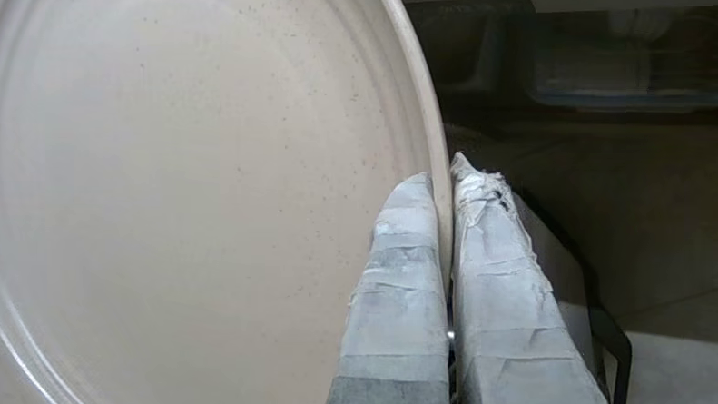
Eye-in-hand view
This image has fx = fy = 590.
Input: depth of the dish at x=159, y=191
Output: 0.184 metres.
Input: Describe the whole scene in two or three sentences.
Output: Two gripper fingers wrapped in worn, pale tape are pinching the rim of a large, speckled beige dish that fills the left side of the view. The right side is dim, with a clear plastic-looking container near the top and a dark curved piece near the bottom.
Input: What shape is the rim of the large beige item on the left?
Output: Curved, like a circle
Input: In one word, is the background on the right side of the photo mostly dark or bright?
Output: Dark
